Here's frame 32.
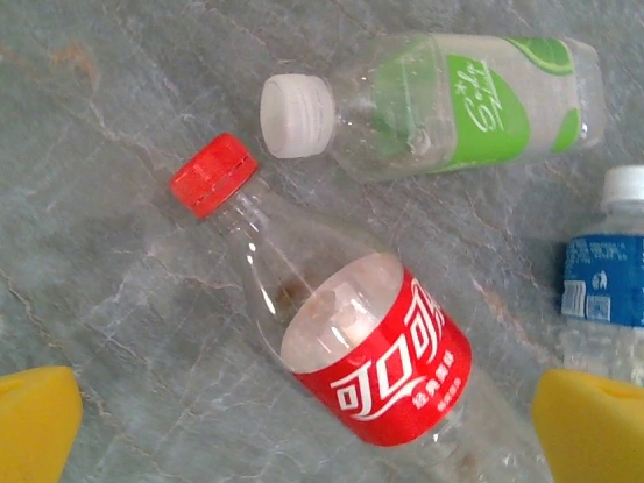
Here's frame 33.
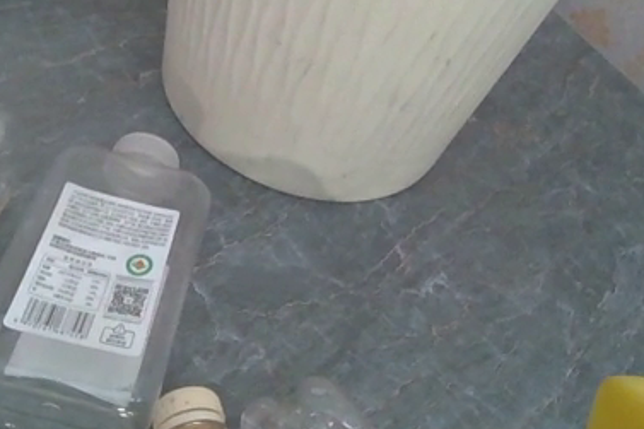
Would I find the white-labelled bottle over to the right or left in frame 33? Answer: Left.
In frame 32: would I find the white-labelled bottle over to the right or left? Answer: Right.
